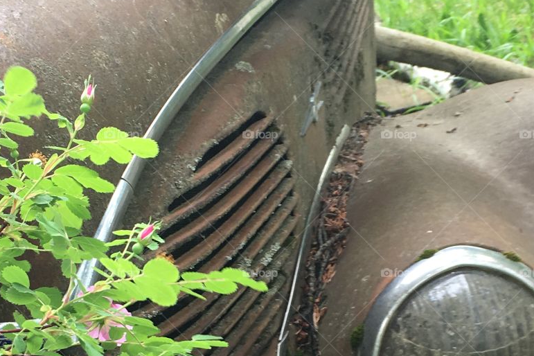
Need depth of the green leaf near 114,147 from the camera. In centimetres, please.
About 89.2 cm.
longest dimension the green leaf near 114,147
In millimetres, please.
About 56 mm.
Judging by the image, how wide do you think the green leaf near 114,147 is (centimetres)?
About 2.2 cm.
